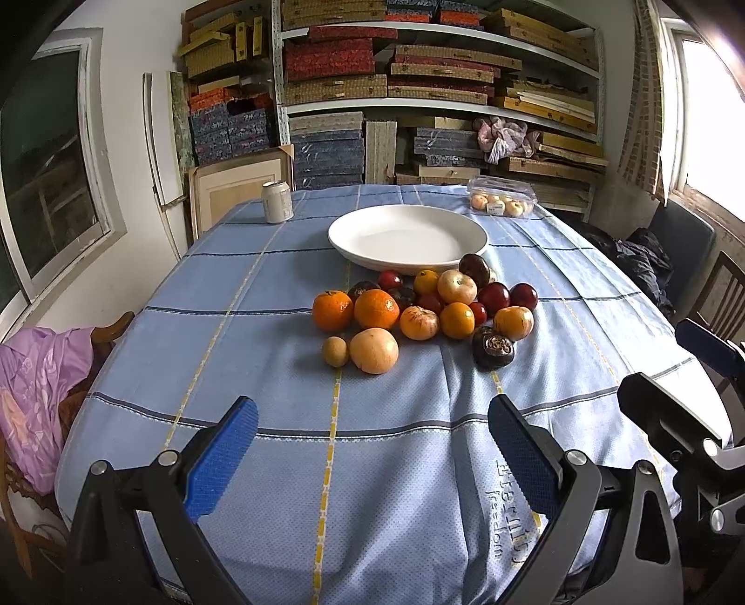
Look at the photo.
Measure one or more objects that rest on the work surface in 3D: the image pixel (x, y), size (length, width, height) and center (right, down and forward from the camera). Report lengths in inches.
- beige round fruit: [374, 351], [1.7, 1.3, 1.2], [0.1, 1.9, 10.4] in
- beige round fruit: [335, 349], [0.9, 0.7, 0.9], [-1.3, 2.0, 10.6] in
- beige round fruit: [417, 323], [1.5, 1.0, 1.2], [1.9, 1.0, 11.5] in

